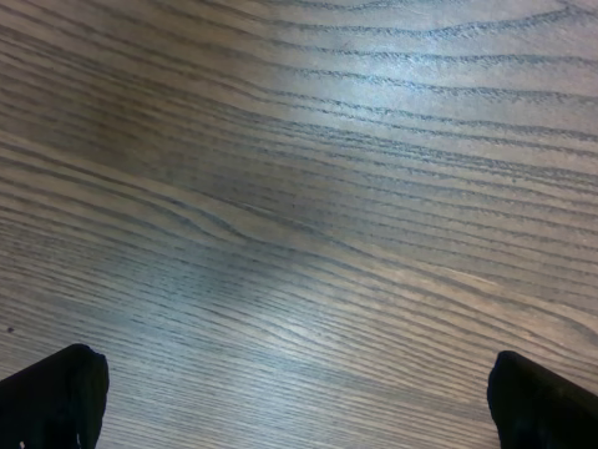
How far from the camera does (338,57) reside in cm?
16.4

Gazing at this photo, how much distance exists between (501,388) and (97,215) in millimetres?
168

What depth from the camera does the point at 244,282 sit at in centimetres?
19.6

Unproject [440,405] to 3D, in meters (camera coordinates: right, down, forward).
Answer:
(0.081, 0.103, 0.230)

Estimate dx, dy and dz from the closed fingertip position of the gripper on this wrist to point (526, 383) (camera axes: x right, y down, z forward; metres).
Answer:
(0.048, -0.002, -0.013)

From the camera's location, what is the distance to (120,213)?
7.13 inches

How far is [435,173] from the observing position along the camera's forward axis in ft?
0.60

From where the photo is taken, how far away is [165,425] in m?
0.22

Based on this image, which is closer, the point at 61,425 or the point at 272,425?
the point at 61,425

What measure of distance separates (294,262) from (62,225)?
0.352 feet

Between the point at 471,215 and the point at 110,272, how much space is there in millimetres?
173

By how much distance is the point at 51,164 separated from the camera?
17.2cm

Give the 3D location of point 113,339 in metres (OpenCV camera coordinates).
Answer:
(-0.094, 0.059, 0.203)

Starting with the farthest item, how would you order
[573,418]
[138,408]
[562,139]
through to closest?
[138,408], [562,139], [573,418]

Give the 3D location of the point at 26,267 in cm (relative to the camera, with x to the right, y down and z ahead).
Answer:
(-12.8, 2.0, 18.7)

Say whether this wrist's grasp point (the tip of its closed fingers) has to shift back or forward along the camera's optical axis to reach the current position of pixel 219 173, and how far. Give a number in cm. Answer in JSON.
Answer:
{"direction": "forward", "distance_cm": 8.3}

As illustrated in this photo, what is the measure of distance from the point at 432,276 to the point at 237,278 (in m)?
0.10

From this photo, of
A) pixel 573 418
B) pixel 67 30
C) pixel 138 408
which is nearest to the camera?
pixel 573 418

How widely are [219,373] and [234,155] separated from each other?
0.12m

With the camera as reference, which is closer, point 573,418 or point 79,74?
point 573,418

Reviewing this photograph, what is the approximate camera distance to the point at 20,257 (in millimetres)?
185

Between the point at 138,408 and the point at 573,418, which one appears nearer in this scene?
the point at 573,418

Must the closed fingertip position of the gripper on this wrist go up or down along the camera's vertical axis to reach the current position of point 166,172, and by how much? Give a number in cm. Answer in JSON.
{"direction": "up", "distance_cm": 5.7}

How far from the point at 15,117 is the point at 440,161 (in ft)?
0.60

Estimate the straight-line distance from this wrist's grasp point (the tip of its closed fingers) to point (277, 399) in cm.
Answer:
14.2

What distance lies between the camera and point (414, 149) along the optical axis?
17.9 cm

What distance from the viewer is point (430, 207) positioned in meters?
0.19
